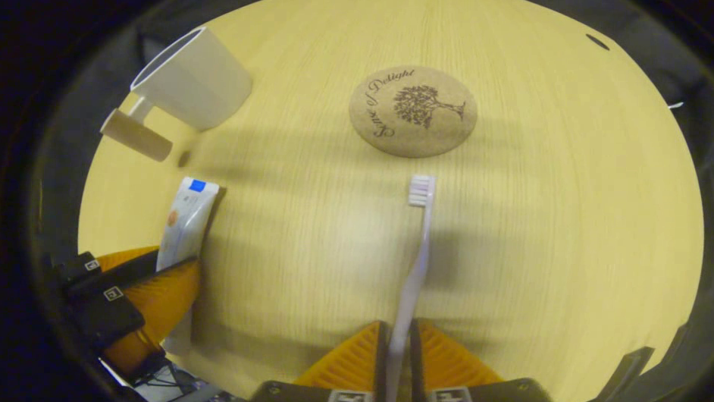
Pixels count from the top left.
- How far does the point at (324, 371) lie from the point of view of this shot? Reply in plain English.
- I'd say 8.1cm.
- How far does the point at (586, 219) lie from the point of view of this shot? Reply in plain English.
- I'd say 12.1cm.
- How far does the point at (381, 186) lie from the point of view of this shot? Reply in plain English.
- I'd say 15.6cm.
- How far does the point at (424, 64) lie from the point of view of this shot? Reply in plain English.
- I'd say 17.9cm.
